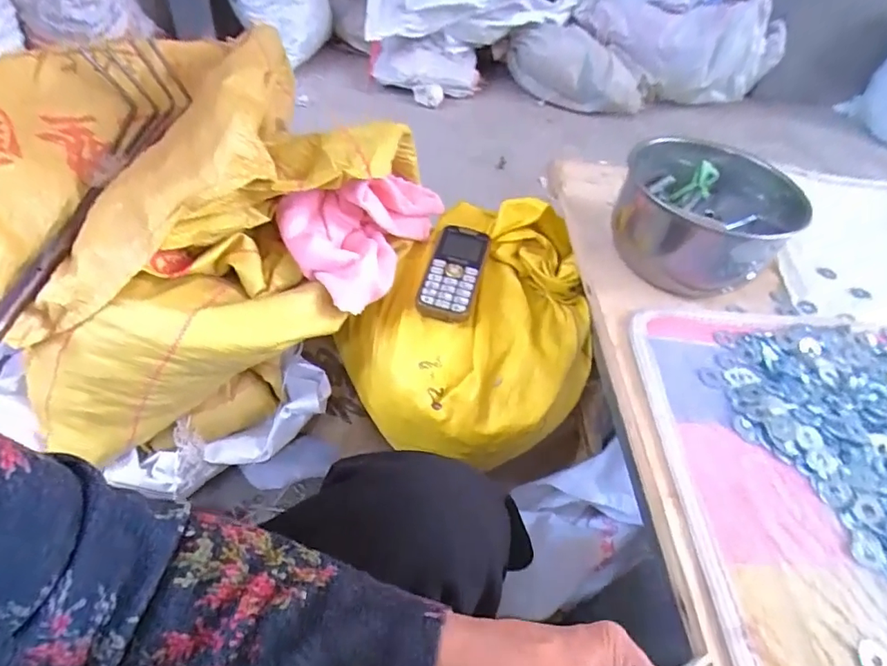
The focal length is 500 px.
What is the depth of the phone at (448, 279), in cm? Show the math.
Edge pixels: (465, 227), (439, 319)
Real span across the line of sight ≈ 10.3 cm
Apparent span = √((465 - 439)² + (319 - 227)²) = 96 px
Depth = focal length × real span / apparent span = 500 × 10.3 / 96 = 53.6 cm
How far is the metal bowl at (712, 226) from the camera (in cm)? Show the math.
Edge pixels: (611, 216), (812, 216)
Real span across the line of sight ≈ 19.9 cm
Apparent span = 812 - 611 = 201 px
Depth = focal length × real span / apparent span = 500 × 19.9 / 201 = 49.5 cm
